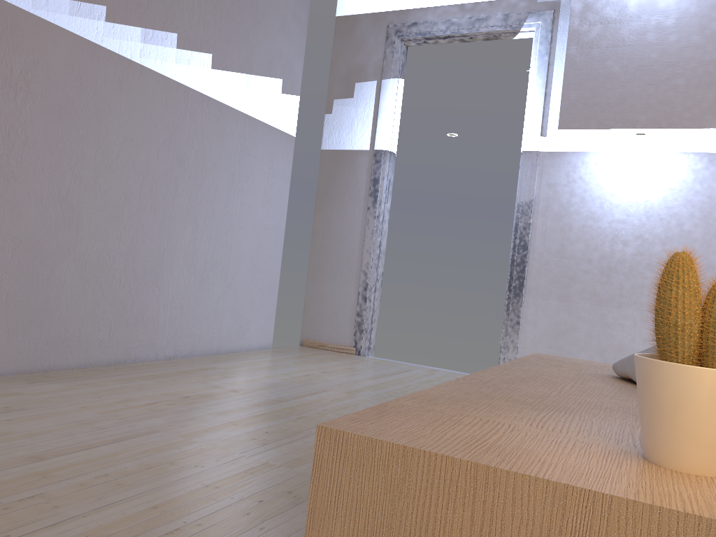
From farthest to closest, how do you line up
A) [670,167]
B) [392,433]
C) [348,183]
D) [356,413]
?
[348,183] → [670,167] → [356,413] → [392,433]

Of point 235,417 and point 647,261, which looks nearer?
point 235,417

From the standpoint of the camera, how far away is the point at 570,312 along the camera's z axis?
337 cm

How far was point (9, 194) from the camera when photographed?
222 centimetres

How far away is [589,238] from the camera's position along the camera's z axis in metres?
3.35

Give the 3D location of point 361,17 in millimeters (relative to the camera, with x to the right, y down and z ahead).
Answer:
(21, -1638, 4052)

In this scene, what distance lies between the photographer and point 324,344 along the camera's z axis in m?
4.01

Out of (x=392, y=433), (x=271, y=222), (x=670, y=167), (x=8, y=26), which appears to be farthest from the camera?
(x=271, y=222)

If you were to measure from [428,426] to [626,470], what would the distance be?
250mm

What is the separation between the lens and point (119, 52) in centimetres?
258

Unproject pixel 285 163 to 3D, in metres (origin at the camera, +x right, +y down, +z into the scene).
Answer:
(-0.44, -0.63, 3.75)

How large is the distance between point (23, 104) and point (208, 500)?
66.3 inches

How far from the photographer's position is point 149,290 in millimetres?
2862

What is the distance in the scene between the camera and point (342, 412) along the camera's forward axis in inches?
89.2

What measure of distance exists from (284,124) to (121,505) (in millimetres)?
2819

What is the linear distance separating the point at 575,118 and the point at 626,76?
0.31 m

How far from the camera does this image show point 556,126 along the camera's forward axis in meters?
3.46

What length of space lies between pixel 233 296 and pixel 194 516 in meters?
2.27

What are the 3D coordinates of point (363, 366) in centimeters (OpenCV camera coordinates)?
(3, 55, 346)

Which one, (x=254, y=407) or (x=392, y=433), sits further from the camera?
(x=254, y=407)

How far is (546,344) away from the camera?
3.41m

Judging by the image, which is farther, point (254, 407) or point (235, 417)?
point (254, 407)

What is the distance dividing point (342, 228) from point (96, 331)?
5.93 feet
